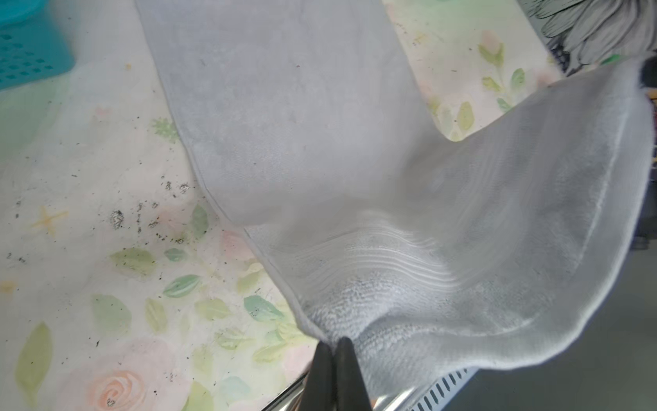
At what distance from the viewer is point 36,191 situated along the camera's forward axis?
0.275m

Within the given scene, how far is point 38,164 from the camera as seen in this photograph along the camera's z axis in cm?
28.0

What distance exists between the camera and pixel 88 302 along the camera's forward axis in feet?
0.884

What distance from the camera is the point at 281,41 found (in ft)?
1.206

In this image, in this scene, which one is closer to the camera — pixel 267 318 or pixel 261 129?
pixel 267 318

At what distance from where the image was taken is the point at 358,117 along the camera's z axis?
375 millimetres

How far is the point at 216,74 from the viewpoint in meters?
0.339

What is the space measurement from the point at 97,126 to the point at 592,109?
45.1 cm

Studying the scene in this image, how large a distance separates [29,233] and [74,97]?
0.141 metres

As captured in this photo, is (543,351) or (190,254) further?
(190,254)

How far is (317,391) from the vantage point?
0.228 ft

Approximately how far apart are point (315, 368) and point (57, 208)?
34.1 centimetres

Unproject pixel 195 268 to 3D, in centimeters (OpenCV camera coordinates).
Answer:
(-14.7, 6.5, 29.6)

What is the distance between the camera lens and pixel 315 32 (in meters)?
0.383

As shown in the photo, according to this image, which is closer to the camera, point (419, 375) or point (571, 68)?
point (419, 375)

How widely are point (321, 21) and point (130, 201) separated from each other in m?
0.337

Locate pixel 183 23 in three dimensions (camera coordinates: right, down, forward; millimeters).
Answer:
(-184, -217, 341)
